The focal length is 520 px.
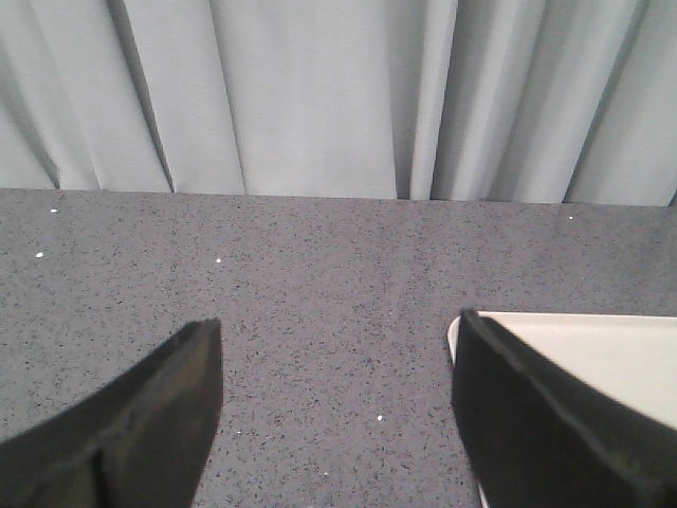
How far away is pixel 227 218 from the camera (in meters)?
0.612

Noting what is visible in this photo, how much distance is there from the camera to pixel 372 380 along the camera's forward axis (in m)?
0.449

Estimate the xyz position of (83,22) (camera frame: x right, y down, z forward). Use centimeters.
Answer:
(-24.9, -20.1, 50.7)

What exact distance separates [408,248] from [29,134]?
0.457 metres

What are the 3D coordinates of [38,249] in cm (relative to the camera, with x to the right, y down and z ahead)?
(-32.2, 2.0, 56.0)

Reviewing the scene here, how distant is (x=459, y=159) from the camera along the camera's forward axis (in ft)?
2.142

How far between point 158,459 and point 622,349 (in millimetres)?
499

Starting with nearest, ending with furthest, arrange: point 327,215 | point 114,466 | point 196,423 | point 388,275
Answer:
point 114,466 < point 196,423 < point 388,275 < point 327,215

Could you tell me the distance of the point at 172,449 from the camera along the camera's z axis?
0.086 meters

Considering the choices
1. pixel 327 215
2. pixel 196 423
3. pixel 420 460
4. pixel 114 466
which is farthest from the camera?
pixel 327 215

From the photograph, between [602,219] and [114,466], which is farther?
[602,219]

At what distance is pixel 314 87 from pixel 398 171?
0.518ft

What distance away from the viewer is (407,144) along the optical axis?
0.632m

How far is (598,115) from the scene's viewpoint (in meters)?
0.645

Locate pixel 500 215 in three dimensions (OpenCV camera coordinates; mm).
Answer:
(198, -19, 639)

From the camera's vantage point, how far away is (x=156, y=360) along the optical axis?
0.092 meters

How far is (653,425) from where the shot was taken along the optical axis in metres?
0.071

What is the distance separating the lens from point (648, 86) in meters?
0.597

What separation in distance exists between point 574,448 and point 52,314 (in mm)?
520

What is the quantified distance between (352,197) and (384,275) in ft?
0.468

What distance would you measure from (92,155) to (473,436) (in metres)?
0.606

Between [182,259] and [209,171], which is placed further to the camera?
[209,171]
